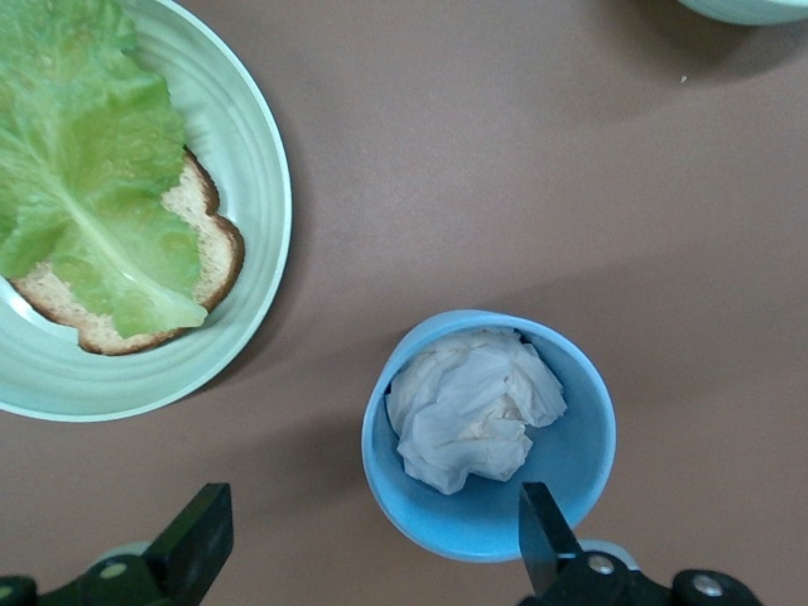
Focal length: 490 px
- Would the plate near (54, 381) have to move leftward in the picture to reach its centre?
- No.
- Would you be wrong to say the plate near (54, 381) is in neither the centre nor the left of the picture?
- Yes.
